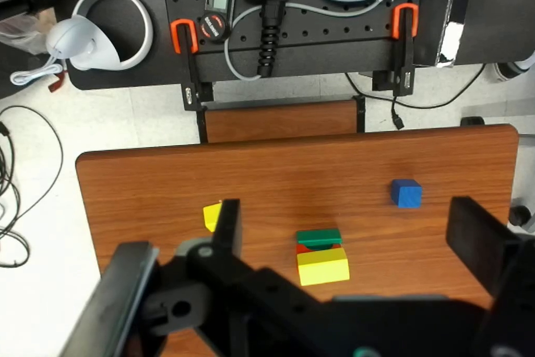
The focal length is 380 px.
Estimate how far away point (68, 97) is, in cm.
123.7
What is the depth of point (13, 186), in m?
1.325
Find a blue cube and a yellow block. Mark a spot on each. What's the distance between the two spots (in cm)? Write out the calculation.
Blue cube: pixel (405, 188), depth ≈ 49.8 cm
Yellow block: pixel (322, 264), depth ≈ 48.1 cm
Gap in the image plane ≈ 14.5 cm
Depth gap = 49.8 − 48.1 = 1.7 cm
Distance = √(gap in the image plane² + depth gap²) = √(14.5² + 1.7²) = 14.6 cm
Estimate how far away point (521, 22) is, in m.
0.506
